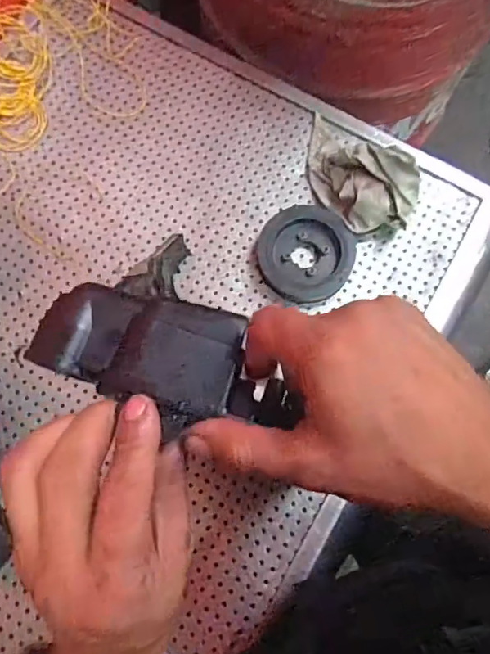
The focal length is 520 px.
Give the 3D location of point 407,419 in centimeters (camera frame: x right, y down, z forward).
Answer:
(6.4, 3.7, 20.7)

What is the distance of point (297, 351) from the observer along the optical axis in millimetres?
222

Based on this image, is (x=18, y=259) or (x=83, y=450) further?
(x=18, y=259)

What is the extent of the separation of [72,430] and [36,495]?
0.03 meters

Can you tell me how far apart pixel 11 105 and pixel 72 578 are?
2.593 feet

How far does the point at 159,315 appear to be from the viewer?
0.28 m

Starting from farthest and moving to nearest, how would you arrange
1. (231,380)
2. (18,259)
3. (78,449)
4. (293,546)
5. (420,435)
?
(18,259) > (293,546) > (231,380) > (78,449) > (420,435)

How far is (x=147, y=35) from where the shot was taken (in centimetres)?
84.9

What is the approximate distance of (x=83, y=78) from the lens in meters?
0.83

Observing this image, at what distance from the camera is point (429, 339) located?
23.4 centimetres

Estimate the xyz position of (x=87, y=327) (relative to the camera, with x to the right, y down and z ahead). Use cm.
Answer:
(-8.3, 0.0, 27.3)

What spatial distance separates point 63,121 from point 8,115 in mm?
80

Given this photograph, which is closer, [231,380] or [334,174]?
[231,380]

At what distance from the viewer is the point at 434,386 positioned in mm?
215

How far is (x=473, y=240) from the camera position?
2.528 feet

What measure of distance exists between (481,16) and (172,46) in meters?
0.49

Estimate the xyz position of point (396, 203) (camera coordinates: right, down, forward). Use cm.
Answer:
(21.0, -17.1, 72.5)

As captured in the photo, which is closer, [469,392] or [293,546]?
[469,392]

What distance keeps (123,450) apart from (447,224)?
0.69 meters

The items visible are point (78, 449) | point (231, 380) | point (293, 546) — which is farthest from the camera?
point (293, 546)

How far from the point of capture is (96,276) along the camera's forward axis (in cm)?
76.6

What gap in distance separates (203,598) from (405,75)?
2.776 ft

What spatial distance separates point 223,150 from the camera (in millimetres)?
818
